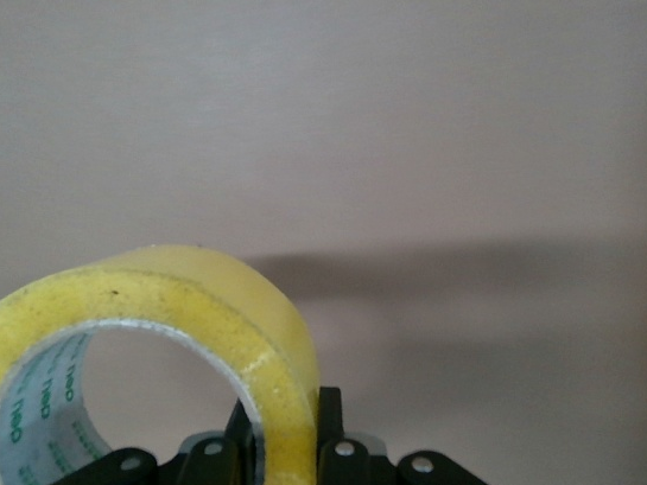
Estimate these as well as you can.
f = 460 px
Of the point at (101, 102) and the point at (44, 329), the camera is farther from the point at (101, 102).
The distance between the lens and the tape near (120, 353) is 30.0 cm.
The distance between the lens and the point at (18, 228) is 29.3 cm.
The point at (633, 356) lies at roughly 27.0 cm from the camera.
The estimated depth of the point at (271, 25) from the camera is 26.0 cm.
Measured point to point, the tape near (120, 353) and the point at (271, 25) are 22.6 cm apart.
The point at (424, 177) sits 26.6 cm from the camera.
